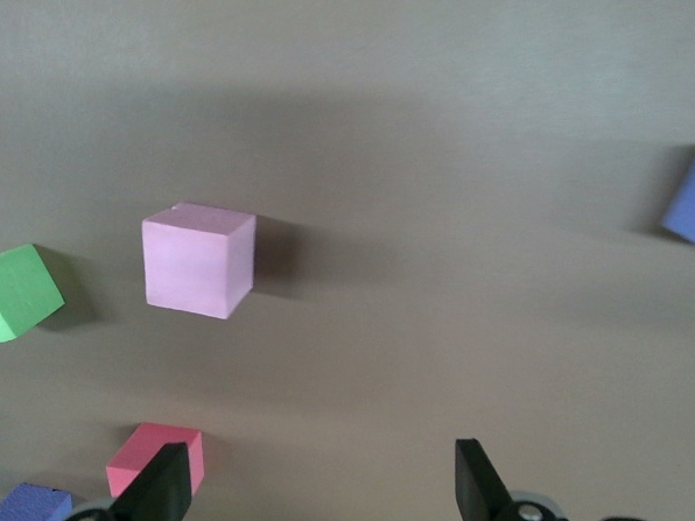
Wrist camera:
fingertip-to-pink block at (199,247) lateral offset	Left: 9 cm.
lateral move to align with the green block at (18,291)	Left: 26 cm.
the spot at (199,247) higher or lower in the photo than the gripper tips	Higher.
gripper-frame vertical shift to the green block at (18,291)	Up: 3 cm.
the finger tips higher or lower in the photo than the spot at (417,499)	Higher.
